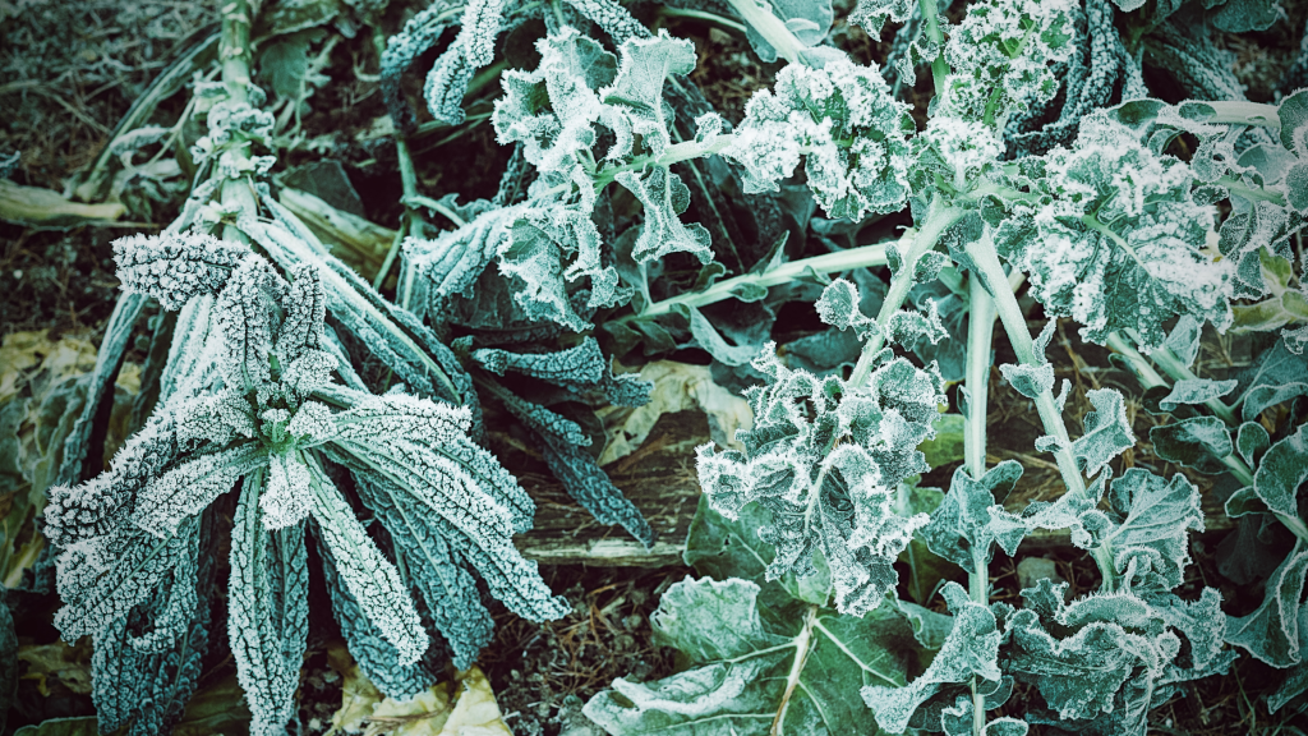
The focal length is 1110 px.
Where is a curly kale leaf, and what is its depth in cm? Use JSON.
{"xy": [572, 164], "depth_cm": 62.5}
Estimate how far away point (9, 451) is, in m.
0.84
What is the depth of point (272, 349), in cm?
58.5
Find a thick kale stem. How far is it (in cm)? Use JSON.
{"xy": [1045, 398], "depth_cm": 62.4}
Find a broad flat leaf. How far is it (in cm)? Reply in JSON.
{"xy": [754, 667], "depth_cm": 71.3}
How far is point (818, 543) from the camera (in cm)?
61.8
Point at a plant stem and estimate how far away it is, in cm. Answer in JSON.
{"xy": [979, 445], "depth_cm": 66.9}
